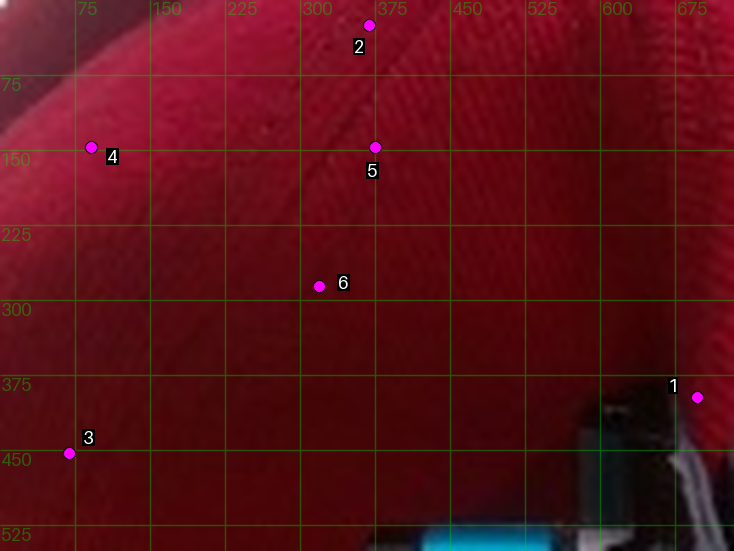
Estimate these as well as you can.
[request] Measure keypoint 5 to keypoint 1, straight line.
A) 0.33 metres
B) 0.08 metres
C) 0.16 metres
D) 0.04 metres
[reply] D) 0.04 metres
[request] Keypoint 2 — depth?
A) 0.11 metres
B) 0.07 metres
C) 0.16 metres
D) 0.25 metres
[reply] A) 0.11 metres
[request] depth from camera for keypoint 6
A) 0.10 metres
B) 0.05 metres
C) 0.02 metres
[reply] A) 0.10 metres
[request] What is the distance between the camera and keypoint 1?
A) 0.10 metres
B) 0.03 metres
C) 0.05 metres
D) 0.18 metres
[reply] A) 0.10 metres
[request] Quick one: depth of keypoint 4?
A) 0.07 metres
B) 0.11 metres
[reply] B) 0.11 metres
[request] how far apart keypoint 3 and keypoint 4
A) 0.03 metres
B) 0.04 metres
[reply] A) 0.03 metres
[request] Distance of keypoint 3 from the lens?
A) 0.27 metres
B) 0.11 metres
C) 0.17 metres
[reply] B) 0.11 metres
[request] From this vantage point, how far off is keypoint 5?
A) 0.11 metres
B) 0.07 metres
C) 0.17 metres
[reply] A) 0.11 metres
